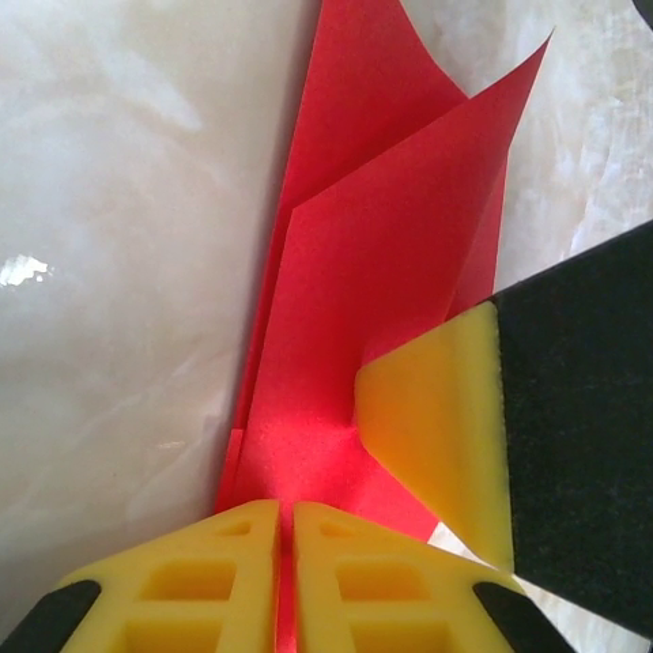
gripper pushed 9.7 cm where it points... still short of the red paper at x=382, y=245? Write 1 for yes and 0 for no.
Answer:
0
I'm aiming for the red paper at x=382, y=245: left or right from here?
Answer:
right
